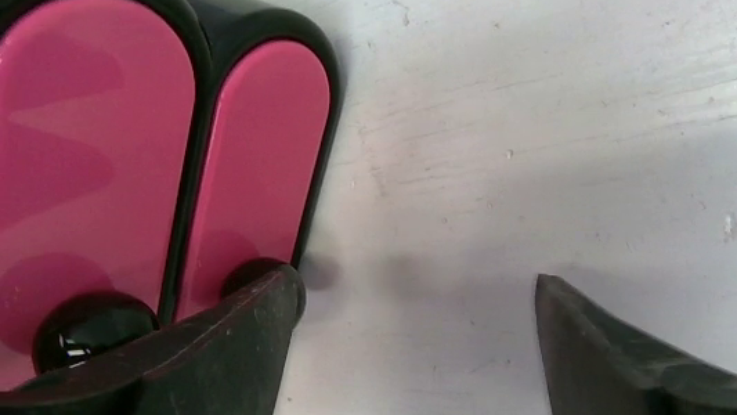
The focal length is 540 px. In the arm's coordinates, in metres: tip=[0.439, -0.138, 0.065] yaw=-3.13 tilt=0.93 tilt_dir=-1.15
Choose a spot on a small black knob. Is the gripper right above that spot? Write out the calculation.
Small black knob: at (90, 324)
Where the gripper would land: (480, 266)
Gap right in the image: about -0.068 m
Gap up in the image: about -0.008 m
Image right, in the arm's axes = (cos(yaw), sin(yaw)) = (cos(-3.13), sin(-3.13)) = (-1.000, -0.012)
Image up, in the arm's axes = (-sin(yaw), cos(yaw)) = (0.012, -1.000)
Move = gap right * image right + gap up * image up = -0.068 * (-1.000, -0.012) + (-0.008) * (0.012, -1.000) = (0.068, 0.009) m
Target = tip + move = (0.439, -0.138) + (0.068, 0.009) = (0.507, -0.129) m
Distance to move = sqrt(0.068^2 + 0.009^2) = 0.069 m
Lined up (within 0.02 m)? 0.069 >= 0.02, so no
